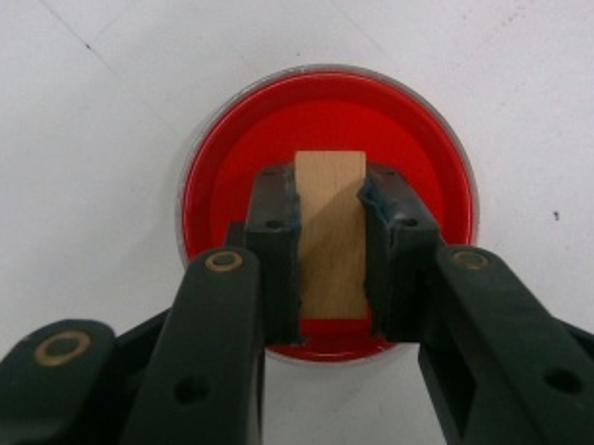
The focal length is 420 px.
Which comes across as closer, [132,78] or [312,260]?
[312,260]

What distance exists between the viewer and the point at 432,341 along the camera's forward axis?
0.081 metres

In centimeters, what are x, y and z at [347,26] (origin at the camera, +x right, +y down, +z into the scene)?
(1.5, -5.7, 12.3)

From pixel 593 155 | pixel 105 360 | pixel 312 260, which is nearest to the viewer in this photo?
pixel 105 360

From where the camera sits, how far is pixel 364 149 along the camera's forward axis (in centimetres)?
11.1

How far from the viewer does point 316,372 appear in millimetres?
125

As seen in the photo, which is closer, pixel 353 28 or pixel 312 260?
pixel 312 260

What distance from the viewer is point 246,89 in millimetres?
125

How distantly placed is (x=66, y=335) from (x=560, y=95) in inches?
5.36

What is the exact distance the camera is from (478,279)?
0.071 metres

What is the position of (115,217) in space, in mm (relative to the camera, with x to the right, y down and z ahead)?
(-55, -1, 127)

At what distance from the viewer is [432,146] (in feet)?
0.359

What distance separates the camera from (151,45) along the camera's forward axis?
0.126 meters

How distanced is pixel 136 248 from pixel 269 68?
0.219 ft

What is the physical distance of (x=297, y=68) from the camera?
4.88 inches

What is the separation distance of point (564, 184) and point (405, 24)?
0.217 feet

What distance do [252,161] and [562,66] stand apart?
94 mm

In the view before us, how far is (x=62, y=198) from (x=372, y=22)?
106 millimetres

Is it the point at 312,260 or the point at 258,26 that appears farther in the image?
the point at 258,26

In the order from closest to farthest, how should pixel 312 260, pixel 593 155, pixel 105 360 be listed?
pixel 105 360, pixel 312 260, pixel 593 155

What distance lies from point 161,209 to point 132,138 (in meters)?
0.023

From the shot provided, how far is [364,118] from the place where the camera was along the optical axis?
4.36 inches

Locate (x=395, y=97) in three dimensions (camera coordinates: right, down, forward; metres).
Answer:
(0.026, -0.032, 0.109)
